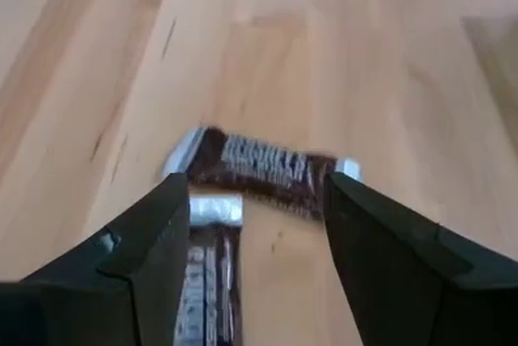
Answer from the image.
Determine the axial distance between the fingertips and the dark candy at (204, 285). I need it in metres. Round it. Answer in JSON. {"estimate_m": 0.02}
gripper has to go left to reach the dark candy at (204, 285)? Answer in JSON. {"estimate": true}
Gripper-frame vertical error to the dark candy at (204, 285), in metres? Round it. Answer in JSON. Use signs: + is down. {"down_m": 0.05}
